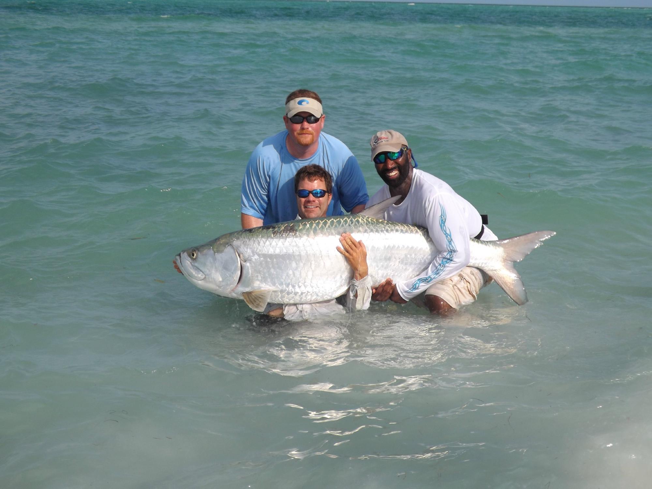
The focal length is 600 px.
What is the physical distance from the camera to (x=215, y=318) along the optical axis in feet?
17.2

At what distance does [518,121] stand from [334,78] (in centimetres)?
614

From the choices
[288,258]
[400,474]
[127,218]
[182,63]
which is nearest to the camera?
[400,474]

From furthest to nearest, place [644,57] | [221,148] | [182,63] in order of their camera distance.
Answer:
[644,57] > [182,63] > [221,148]

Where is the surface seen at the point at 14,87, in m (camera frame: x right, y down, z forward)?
(-6.98, -3.52, 13.54)

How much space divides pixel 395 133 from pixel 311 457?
2530mm

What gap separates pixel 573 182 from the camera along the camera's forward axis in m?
8.85

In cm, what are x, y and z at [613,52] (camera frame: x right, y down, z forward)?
(1095, -729, 2298)

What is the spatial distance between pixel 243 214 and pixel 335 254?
51.7 inches

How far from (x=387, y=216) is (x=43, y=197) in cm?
528

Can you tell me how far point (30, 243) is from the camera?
676 cm

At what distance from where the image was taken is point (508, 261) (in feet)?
16.5

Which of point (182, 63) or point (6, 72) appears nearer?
point (6, 72)

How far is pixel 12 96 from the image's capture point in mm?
12750

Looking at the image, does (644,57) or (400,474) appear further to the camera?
(644,57)

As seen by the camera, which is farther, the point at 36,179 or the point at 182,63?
the point at 182,63

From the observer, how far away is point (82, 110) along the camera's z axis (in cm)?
1224

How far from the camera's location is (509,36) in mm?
32781

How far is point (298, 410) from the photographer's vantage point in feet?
12.4

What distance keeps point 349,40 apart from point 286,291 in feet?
82.5

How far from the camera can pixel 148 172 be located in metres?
9.23

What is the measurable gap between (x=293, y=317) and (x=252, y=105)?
9.22 m

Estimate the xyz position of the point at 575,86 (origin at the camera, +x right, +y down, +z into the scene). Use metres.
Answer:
(6.48, -4.12, 15.71)
